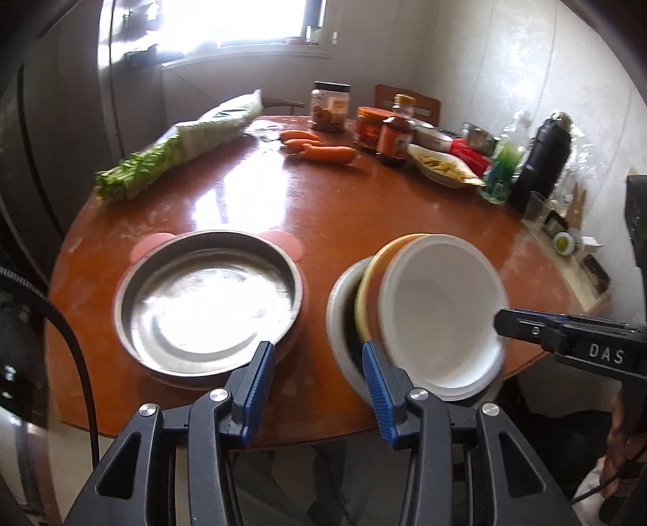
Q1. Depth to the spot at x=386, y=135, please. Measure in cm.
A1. 40.7 cm

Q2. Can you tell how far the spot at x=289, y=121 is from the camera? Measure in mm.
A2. 617 mm

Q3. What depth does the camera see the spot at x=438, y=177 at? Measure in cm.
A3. 41.5 cm

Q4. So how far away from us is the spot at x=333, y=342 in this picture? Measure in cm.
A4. 14.9 cm

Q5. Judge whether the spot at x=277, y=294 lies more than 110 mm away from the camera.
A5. yes

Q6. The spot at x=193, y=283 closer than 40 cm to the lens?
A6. yes

